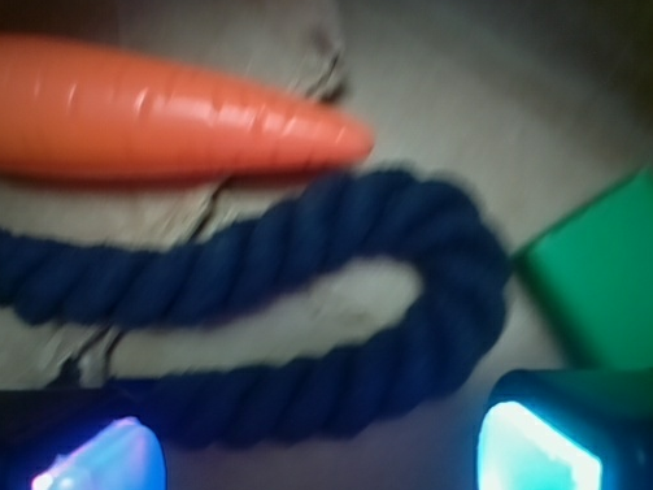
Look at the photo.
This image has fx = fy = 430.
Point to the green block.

x=622, y=283

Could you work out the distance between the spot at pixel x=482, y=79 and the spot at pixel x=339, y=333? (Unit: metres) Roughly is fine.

0.07

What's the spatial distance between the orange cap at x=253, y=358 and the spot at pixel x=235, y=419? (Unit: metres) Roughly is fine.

Not in the image

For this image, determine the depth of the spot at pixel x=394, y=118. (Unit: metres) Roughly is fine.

0.10

